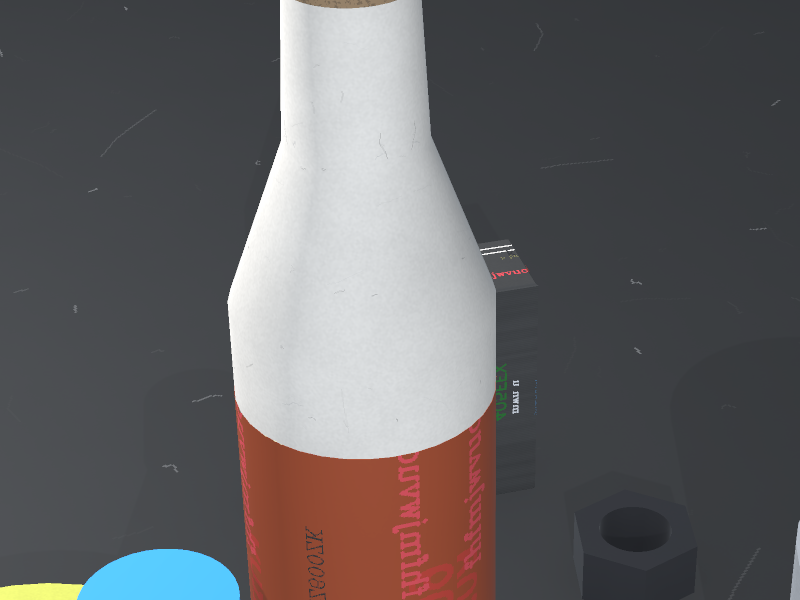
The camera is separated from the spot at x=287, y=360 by 16.8 in.
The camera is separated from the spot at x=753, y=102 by 32.8 in.
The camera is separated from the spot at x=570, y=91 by 33.3 in.
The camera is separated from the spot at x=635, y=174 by 30.8 in.
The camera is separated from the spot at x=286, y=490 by 17.6 in.
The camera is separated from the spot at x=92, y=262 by 28.9 in.
